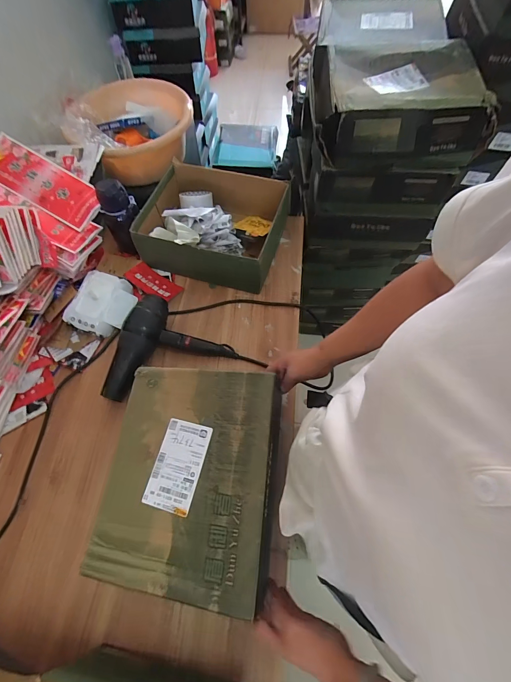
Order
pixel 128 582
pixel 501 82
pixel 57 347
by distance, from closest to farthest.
1. pixel 128 582
2. pixel 57 347
3. pixel 501 82

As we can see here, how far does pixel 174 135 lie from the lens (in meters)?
1.040

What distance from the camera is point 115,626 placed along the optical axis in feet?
1.700

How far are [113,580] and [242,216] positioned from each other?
831 mm

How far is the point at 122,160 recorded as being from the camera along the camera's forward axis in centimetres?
96.4

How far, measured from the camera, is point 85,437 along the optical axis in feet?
2.169

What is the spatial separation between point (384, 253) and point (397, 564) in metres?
0.997

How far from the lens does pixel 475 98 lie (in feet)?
2.200

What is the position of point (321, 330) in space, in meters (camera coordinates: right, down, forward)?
(0.304, -0.050, 1.497)

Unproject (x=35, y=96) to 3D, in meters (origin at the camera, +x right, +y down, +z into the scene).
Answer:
(-0.871, -0.970, 1.208)

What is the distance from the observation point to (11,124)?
3.313 feet

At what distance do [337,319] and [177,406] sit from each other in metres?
1.022

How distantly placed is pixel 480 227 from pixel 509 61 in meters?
0.857

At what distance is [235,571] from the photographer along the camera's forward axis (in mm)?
420

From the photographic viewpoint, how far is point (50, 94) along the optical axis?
47.96 inches

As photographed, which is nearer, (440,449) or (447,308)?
(440,449)

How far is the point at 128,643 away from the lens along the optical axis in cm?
50.7

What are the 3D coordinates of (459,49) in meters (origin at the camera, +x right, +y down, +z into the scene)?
(0.464, -0.668, 0.736)

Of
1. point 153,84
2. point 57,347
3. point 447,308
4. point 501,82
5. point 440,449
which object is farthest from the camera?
point 153,84

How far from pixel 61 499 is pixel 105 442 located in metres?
0.123

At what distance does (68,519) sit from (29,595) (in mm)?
114

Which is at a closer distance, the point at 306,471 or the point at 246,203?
the point at 306,471

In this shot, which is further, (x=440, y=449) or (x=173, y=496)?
(x=173, y=496)
